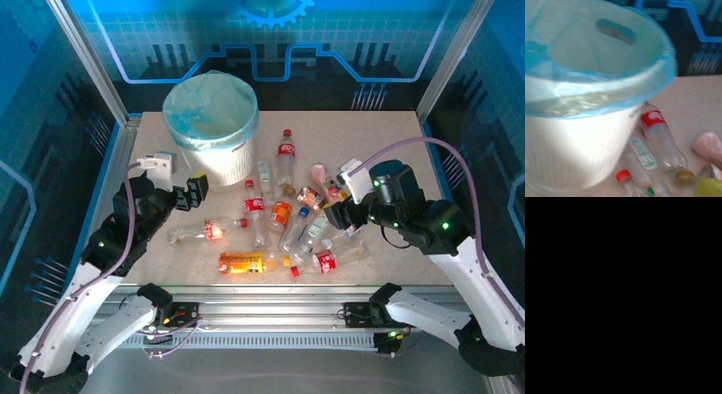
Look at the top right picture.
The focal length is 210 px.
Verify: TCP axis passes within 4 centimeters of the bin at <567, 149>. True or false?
false
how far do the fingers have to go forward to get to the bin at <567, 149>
approximately 15 centimeters
